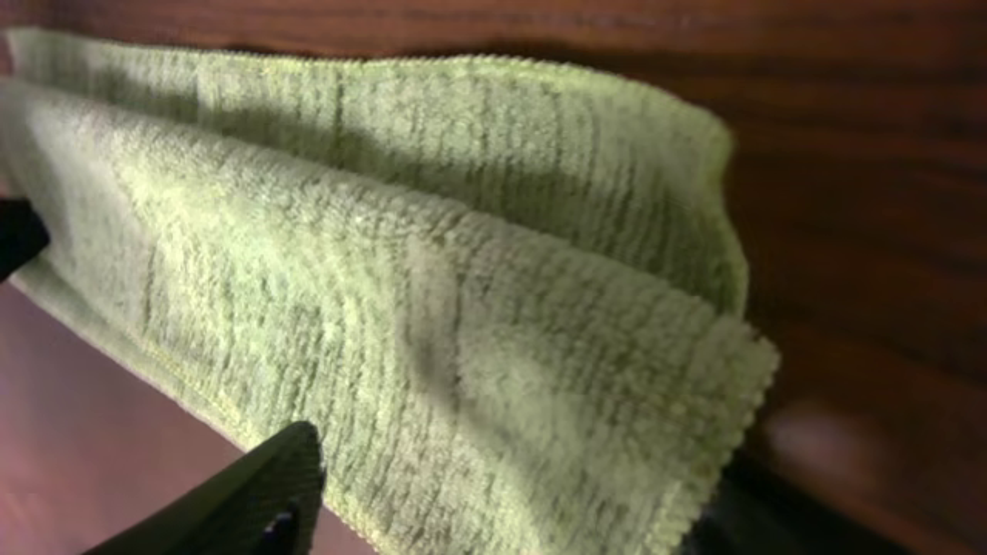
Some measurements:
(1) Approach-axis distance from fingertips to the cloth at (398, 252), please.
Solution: 19 millimeters
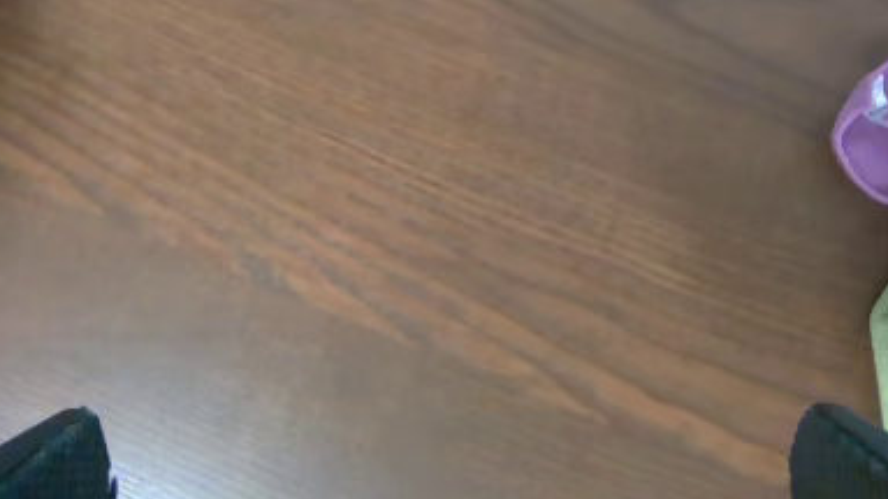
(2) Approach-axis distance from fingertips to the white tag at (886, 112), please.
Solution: 322 millimeters
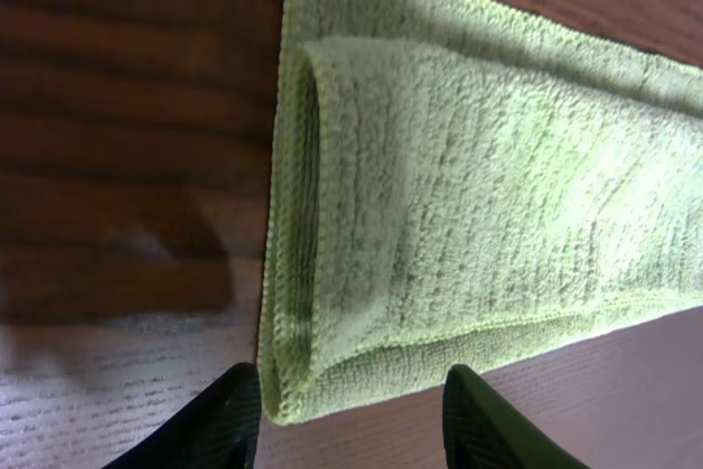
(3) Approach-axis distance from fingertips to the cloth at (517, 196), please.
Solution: 54 millimeters
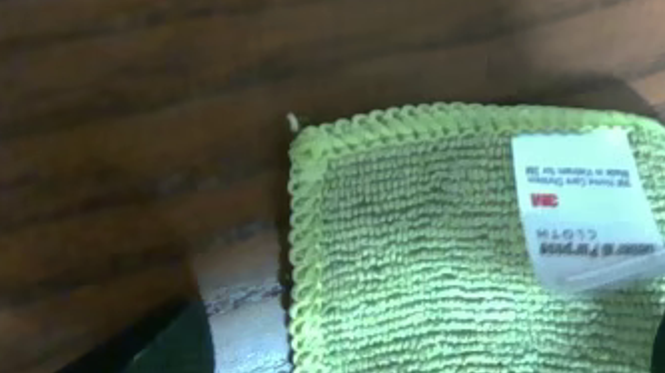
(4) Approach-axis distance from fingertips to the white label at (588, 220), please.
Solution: 17 millimeters
